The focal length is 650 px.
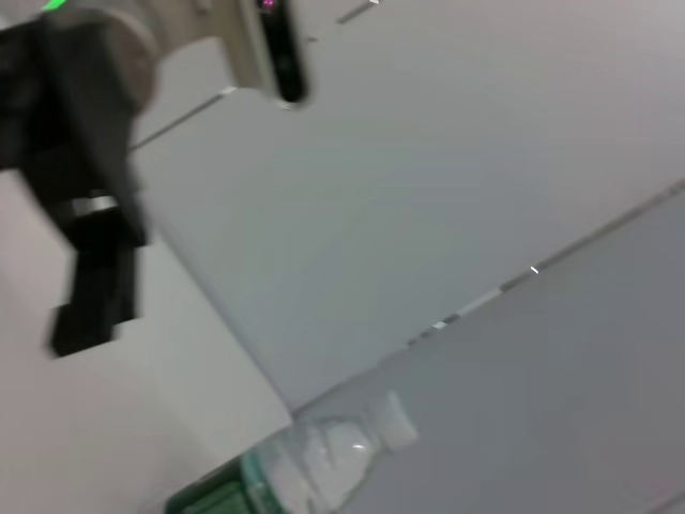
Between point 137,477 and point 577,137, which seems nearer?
point 137,477

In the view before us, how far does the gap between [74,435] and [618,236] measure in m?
0.681

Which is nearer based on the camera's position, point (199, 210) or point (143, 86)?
point (143, 86)

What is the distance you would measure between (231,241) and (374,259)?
0.592ft

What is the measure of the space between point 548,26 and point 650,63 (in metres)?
0.140

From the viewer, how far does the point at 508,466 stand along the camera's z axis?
0.611m

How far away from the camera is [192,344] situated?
0.675 m

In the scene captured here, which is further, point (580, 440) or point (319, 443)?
point (580, 440)

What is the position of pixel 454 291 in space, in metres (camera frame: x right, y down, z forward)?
(0.138, 0.044, 0.857)

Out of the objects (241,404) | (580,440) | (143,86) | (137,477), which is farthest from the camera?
(241,404)

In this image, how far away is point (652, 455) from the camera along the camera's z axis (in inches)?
21.29

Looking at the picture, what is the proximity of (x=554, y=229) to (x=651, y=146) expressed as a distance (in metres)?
0.156

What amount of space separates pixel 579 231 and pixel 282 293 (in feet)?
1.302

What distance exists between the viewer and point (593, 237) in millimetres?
856

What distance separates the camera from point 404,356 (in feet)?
2.805

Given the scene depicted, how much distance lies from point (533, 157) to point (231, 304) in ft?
1.384

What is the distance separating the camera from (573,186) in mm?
832

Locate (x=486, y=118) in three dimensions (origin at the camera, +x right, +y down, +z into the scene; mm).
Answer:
(165, -170, 787)

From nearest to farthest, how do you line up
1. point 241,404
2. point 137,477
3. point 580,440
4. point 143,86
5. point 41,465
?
point 143,86
point 41,465
point 137,477
point 580,440
point 241,404

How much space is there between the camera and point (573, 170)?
82.4 centimetres

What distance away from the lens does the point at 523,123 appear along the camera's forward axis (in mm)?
796

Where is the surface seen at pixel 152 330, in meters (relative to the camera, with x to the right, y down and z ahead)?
(-0.181, 0.066, 0.599)

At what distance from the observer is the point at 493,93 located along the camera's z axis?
0.779m
